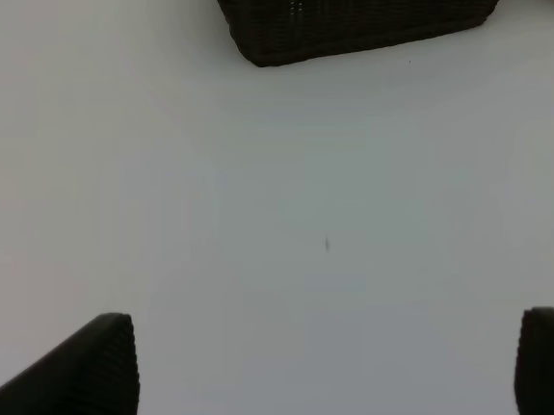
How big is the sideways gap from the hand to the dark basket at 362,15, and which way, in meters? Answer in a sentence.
The side offset from the fingertips to the dark basket at 362,15 works out to 0.04 meters right.
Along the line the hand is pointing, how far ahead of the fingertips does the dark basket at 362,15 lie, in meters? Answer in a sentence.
The forward distance from the fingertips along the gripper's pointing direction to the dark basket at 362,15 is 0.40 meters.
